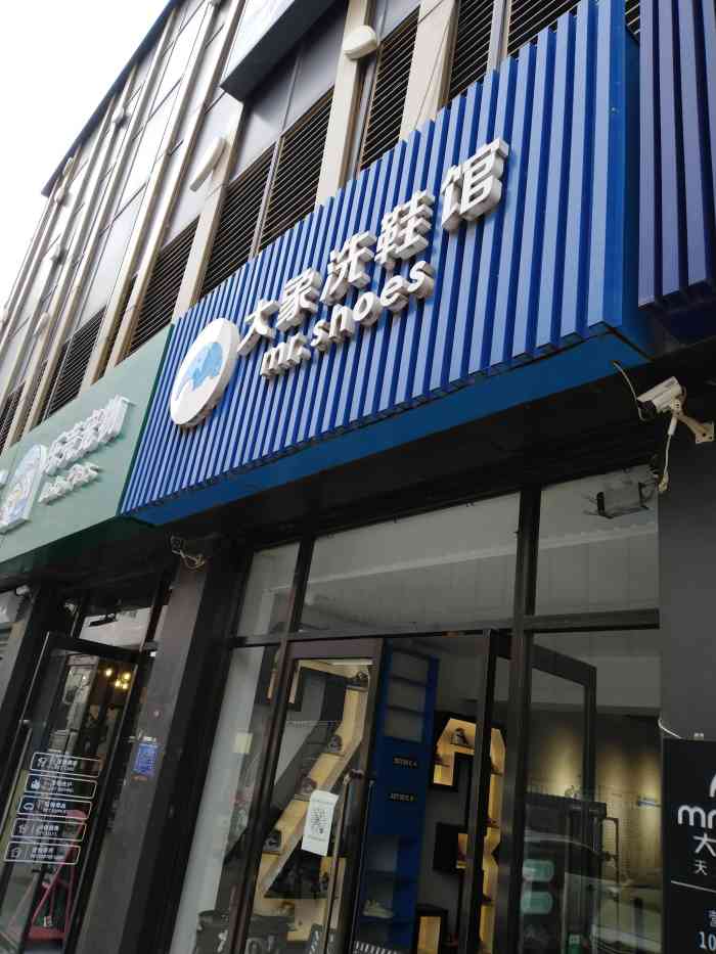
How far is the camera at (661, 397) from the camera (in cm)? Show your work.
Edges: (642, 408), (681, 385)
Real size ≈ 17.2 cm
Size in the image = sqrt((681 - 642)^2 + (408 - 385)^2) = 45 px
Focal length ≈ 720 px
Depth = focal length * real size / size in the image = 720 * 17.2 / 45 = 275.2 cm
